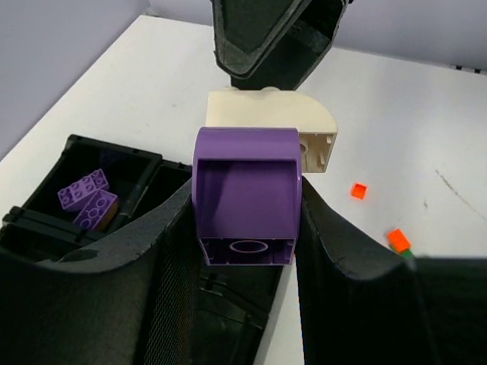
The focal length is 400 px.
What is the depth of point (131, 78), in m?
0.694
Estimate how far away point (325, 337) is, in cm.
6.9
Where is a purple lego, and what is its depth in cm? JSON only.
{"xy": [247, 195], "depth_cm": 11.8}
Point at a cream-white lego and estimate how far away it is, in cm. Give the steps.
Pixel: (270, 120)
Endpoints: (214, 90), (333, 146)
Size in the image = √((333 - 214)² + (146 - 90)²) = 132 px
True size ≈ 4.9 cm
Depth = focal length · true size / size in the image = 400 · 4.9 / 132 = 14.8 cm
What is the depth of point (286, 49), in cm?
22.4
